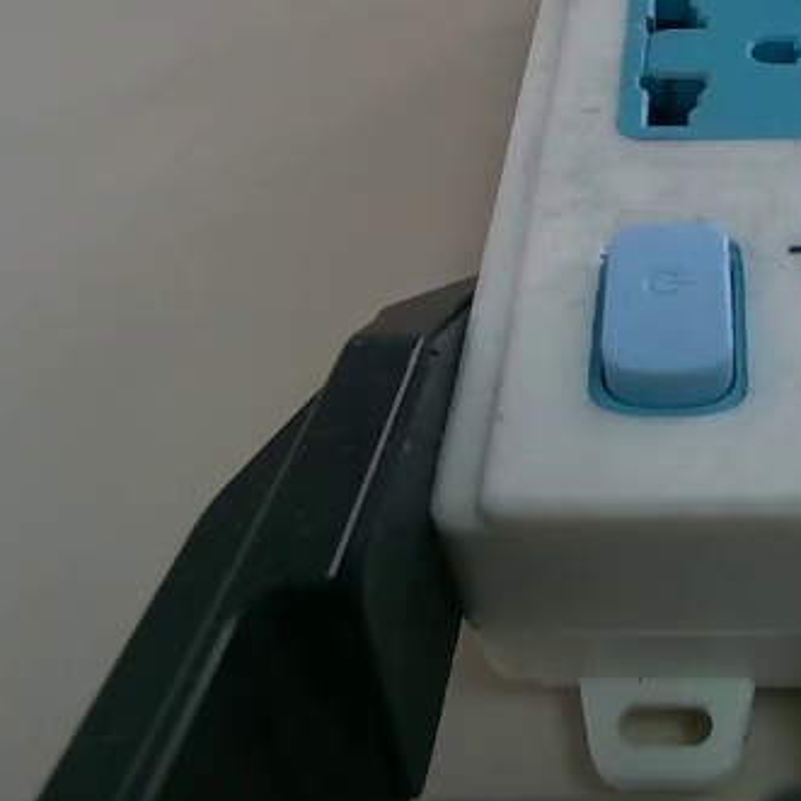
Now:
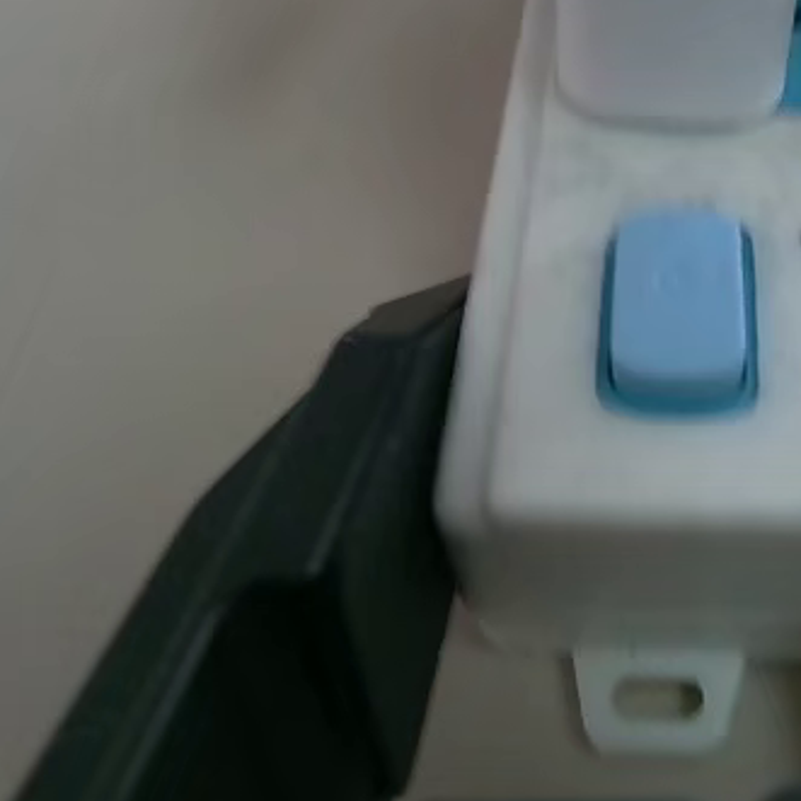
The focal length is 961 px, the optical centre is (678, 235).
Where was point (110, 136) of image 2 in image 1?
[169, 245]
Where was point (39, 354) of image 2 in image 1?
[94, 435]
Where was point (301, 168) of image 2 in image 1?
[337, 259]
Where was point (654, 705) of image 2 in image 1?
[659, 733]
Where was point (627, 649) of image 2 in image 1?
[627, 671]
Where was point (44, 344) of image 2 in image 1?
[99, 426]
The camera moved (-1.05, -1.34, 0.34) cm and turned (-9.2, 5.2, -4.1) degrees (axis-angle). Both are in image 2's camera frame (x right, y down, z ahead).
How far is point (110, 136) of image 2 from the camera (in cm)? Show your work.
Match in image 1: (169, 245)
Lens distortion: too large to triangulate
Estimated depth ≈ 13.5 cm
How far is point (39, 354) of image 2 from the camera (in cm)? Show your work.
Match in image 1: (94, 435)
Lens distortion: too large to triangulate
Estimated depth ≈ 11.3 cm
